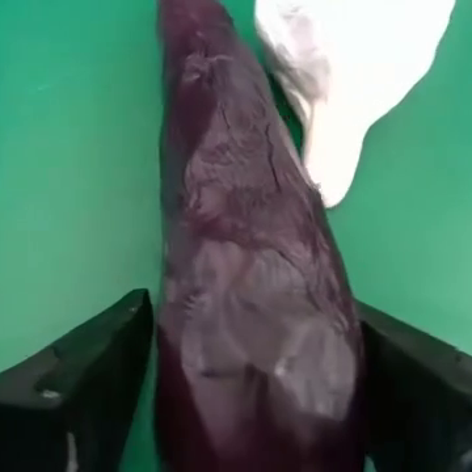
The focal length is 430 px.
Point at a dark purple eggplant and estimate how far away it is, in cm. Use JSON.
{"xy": [248, 264], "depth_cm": 7.8}
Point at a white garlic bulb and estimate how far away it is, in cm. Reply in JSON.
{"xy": [353, 79], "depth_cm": 11.6}
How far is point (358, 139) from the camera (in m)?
0.12
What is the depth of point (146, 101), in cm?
14.3
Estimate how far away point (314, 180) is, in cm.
12.1
